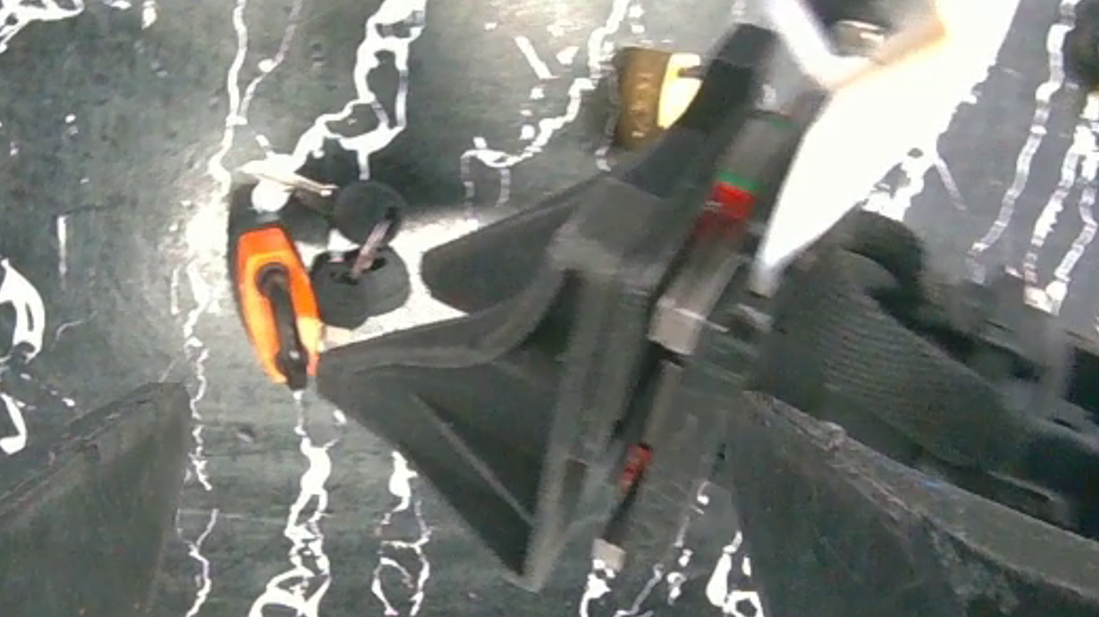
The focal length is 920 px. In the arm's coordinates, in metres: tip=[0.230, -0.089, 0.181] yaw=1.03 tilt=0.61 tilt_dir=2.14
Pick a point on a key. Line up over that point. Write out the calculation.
Key: pixel (356, 296)
Going straight down, the gripper lands at: (305, 192)
Gap right in the image ≈ 0.015 m
Gap up in the image ≈ -0.039 m
Image right, in the arm's axes = (cos(yaw), sin(yaw)) = (cos(1.03), sin(1.03)) = (0.515, 0.857)
Image up, in the arm's axes = (-sin(yaw), cos(yaw)) = (-0.857, 0.515)
Move = gap right × image right + gap up × image up = 0.015 × (0.515, 0.857) + (-0.039) × (-0.857, 0.515) = (0.041, -0.007) m
Target = tip + move = (0.230, -0.089) + (0.041, -0.007) = (0.271, -0.096) m
Length of the move = √(0.041² + (-0.007)²) = 0.042 m
Lined up before the move (within 0.02 m)? 0.042 ≥ 0.02, so no
